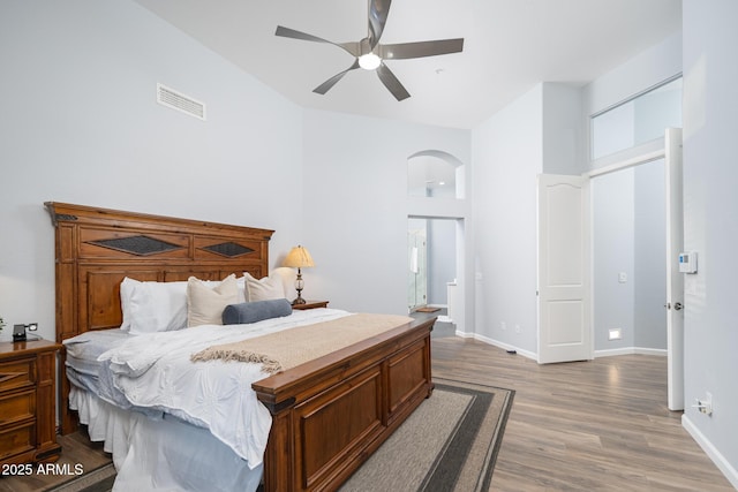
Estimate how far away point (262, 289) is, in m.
3.340
